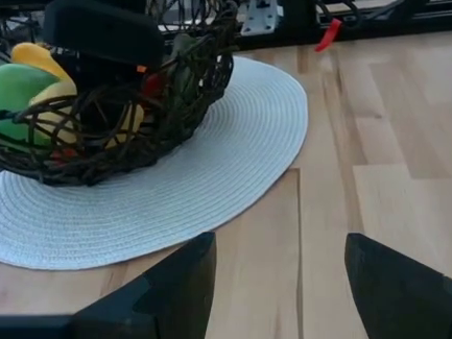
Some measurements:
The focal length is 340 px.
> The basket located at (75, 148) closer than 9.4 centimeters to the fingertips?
No
